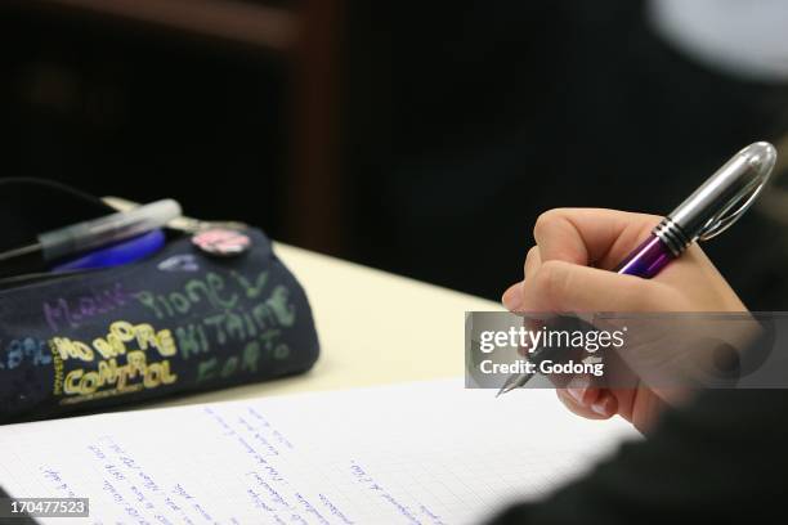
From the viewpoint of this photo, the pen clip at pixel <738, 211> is 26.2 inches away.
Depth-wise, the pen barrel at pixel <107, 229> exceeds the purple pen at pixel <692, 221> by 5.2 inches.
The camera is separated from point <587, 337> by 25.1 inches.
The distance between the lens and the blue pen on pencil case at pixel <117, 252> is 30.9 inches.
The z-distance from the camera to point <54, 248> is 30.3 inches.
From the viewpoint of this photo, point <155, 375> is 29.1 inches away.
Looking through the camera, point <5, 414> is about 27.7 inches away.
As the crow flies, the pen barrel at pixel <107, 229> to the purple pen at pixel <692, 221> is 10.3 inches.
